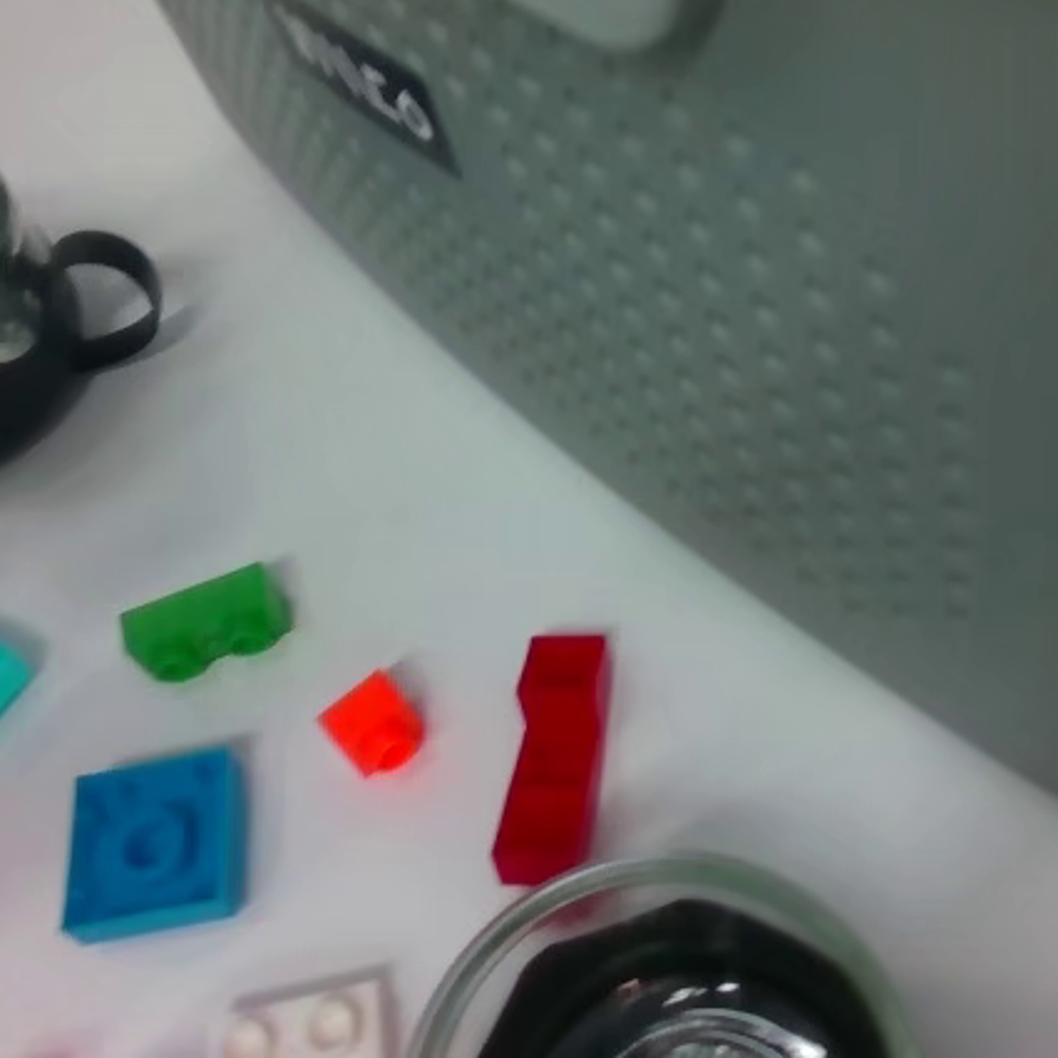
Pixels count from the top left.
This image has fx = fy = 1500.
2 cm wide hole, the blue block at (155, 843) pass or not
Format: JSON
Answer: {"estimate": false}
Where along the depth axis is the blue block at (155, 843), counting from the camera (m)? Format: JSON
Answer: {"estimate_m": 0.292}
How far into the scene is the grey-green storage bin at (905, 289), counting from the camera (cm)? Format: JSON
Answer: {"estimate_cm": 17.4}
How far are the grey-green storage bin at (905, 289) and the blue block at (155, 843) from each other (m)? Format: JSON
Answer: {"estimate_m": 0.192}
